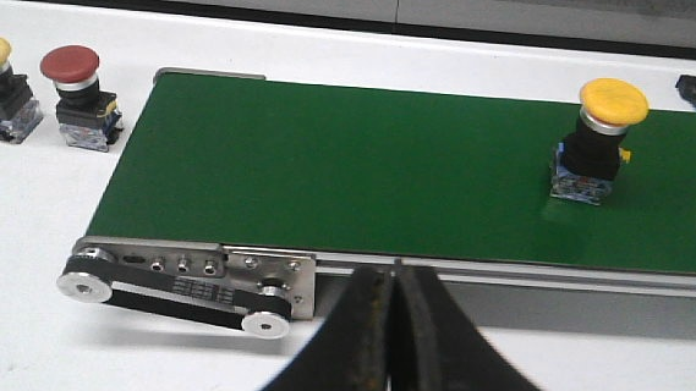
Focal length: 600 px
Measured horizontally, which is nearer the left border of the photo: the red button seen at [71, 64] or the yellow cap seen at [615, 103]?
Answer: the red button
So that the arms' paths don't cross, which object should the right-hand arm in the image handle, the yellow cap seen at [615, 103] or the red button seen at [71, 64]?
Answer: the yellow cap
